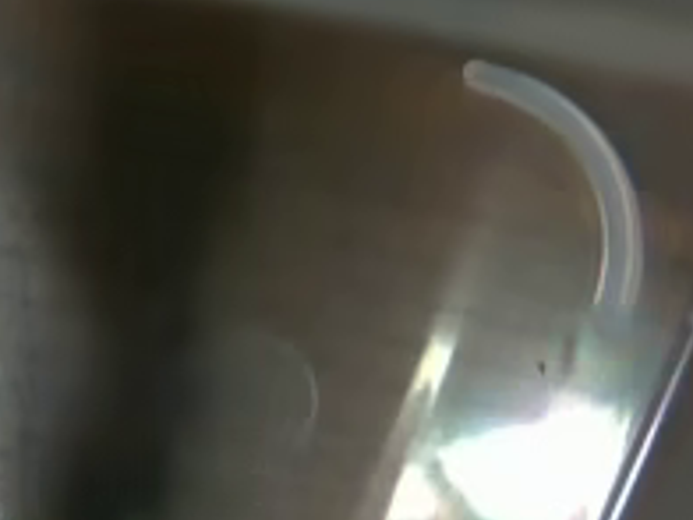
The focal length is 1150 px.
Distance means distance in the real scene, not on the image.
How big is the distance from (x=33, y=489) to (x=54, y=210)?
3.9 centimetres

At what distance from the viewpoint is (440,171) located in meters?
0.144

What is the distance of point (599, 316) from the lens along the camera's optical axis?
6.15 inches

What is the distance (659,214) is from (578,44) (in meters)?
0.024

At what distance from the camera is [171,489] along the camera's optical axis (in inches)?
5.94

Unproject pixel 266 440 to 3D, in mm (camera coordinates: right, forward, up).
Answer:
(-10, 151, -23)

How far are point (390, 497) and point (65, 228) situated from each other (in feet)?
0.191

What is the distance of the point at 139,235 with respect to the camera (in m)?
0.137

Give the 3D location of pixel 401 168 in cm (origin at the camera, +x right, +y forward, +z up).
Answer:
(0.5, 14.2, 1.0)

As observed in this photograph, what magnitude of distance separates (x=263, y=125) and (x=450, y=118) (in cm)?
2.1

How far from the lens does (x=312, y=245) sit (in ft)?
0.469

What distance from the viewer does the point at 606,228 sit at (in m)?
0.152

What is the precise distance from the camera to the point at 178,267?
0.139 meters

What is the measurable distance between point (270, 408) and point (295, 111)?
3.9 centimetres

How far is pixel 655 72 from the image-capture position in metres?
0.146

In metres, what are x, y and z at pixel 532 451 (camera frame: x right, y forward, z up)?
(0.023, 0.161, -0.025)

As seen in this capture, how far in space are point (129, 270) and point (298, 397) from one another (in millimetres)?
28

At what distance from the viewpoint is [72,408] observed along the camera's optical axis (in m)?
0.143
